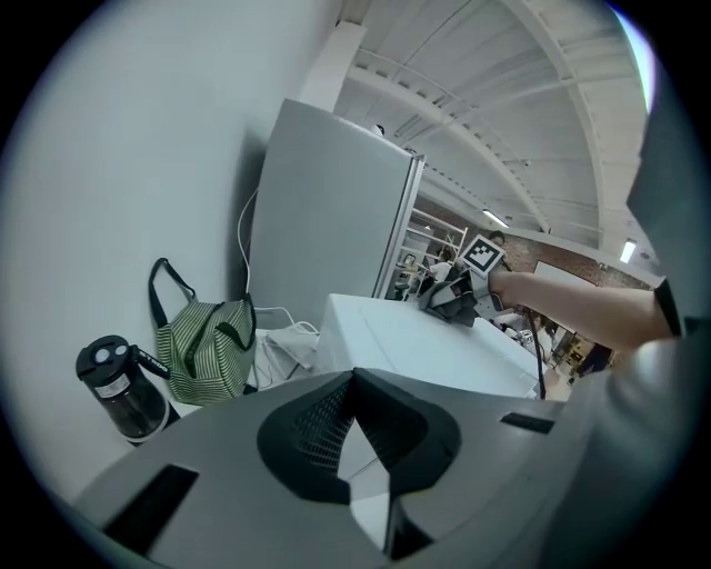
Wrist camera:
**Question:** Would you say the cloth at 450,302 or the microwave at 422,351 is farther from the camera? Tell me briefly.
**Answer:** The cloth.

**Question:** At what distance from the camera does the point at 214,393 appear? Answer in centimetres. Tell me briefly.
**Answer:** 21.4 centimetres from the camera.

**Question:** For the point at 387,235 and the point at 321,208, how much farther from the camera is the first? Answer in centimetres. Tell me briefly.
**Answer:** 11.8 centimetres farther.

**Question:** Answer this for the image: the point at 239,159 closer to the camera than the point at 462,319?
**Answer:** nope

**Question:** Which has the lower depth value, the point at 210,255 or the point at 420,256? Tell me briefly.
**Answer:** That would be the point at 210,255.

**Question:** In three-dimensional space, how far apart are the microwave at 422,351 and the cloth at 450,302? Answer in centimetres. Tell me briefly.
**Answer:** I get 15.9 centimetres.

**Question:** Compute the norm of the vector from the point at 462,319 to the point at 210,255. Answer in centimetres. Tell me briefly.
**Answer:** Around 67.5 centimetres, point to point.

